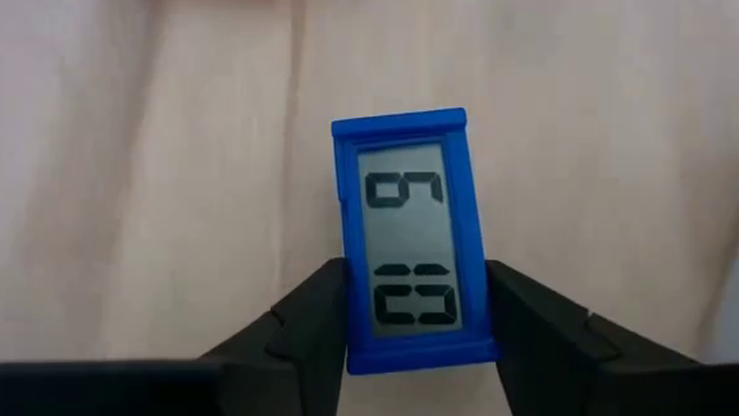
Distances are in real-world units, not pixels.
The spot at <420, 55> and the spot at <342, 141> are 7 cm apart.
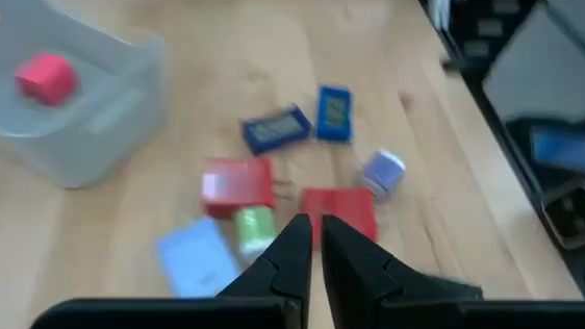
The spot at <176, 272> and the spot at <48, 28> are 31 cm apart.
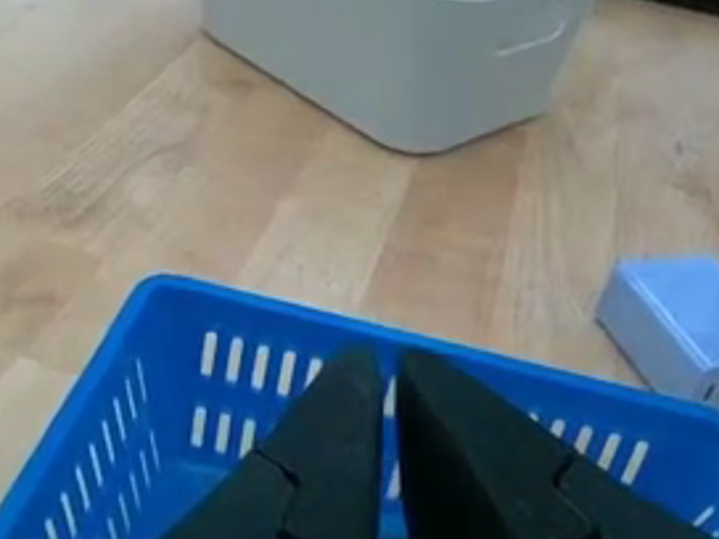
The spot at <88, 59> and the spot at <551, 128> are 25 cm apart.
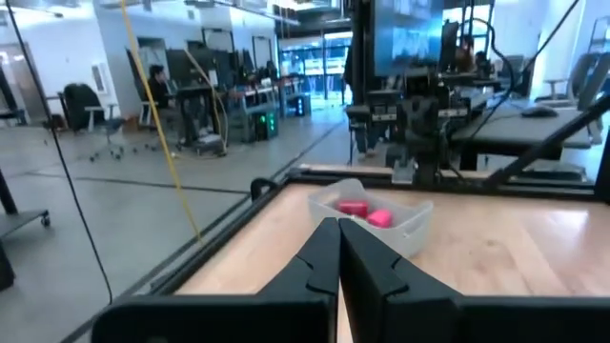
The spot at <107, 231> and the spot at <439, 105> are 276 cm apart.
